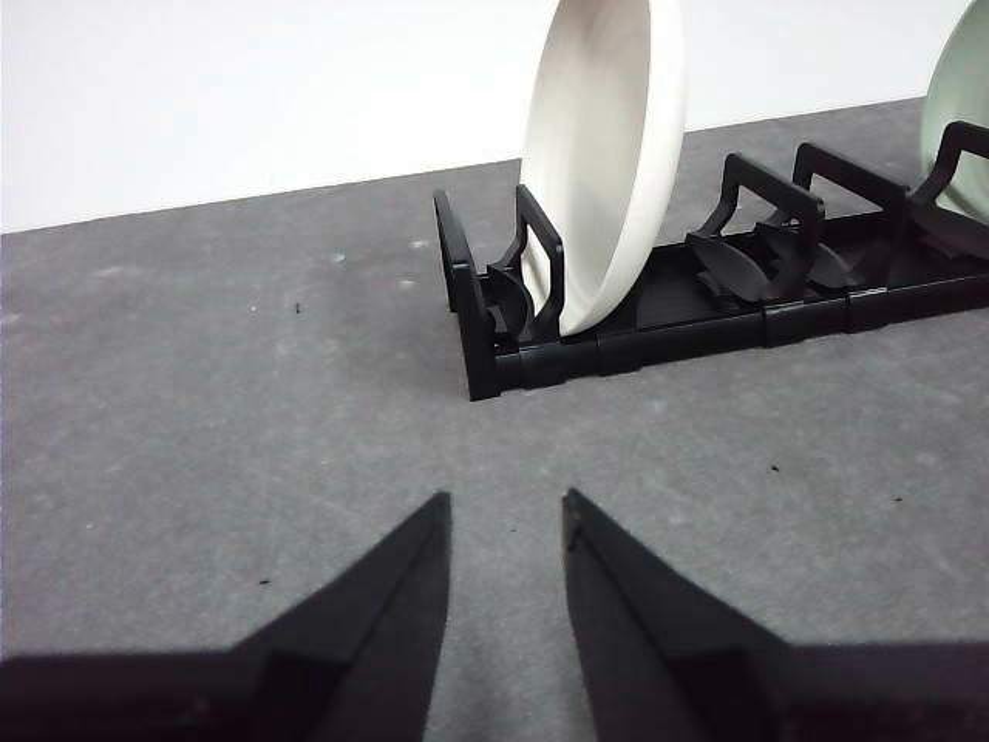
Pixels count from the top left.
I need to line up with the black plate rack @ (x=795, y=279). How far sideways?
0.154 meters to the right
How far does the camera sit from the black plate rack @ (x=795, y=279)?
approximately 0.376 meters
